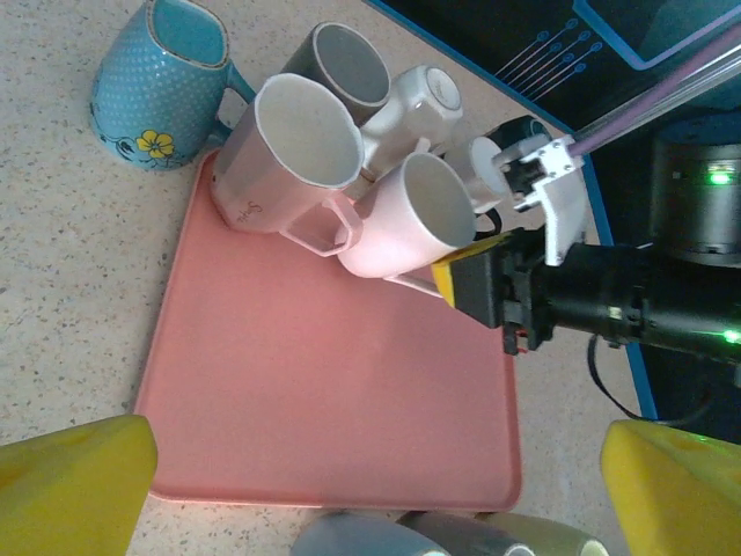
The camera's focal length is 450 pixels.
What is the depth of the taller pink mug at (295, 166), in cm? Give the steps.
Real size ~ 10.8 cm
Edge pixels: (276, 230), (321, 84)
Size in the image = sqrt((321 - 276)**2 + (230 - 84)**2) = 153 px
Depth = focal length * real size / size in the image = 450 * 10.8 / 153 = 31.8 cm
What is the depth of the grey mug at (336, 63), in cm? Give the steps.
Real size ~ 7.5 cm
Edge pixels: (303, 40), (387, 99)
Size in the image = sqrt((387 - 303)**2 + (99 - 40)**2) = 103 px
Depth = focal length * real size / size in the image = 450 * 7.5 / 103 = 32.8 cm
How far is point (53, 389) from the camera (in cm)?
26.2
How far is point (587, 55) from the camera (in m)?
0.736
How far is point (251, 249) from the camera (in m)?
0.367
